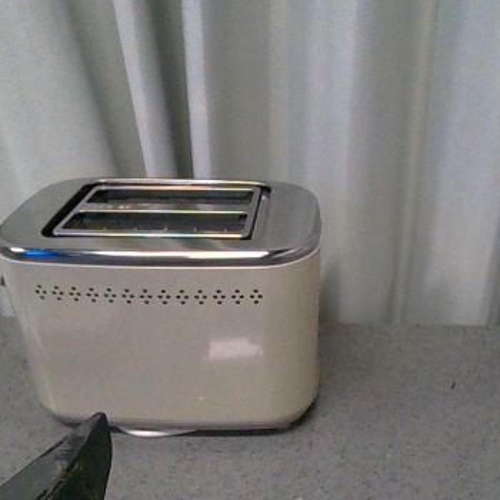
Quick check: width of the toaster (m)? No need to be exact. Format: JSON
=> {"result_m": 0.24}
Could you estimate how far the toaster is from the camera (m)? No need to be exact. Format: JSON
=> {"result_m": 0.42}
